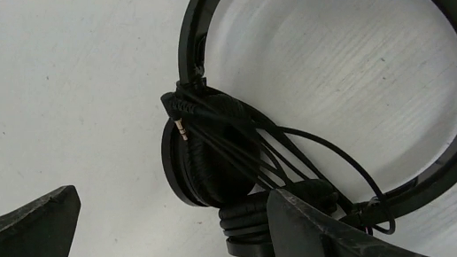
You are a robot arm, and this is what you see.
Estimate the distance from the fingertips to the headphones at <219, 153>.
6.2 centimetres from the fingertips.
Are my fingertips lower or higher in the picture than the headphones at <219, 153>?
The fingertips are lower in the picture.
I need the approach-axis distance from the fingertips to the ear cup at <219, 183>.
3.6 centimetres more.
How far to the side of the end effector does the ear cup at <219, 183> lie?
2.6 centimetres right to line up with the ear cup at <219, 183>.
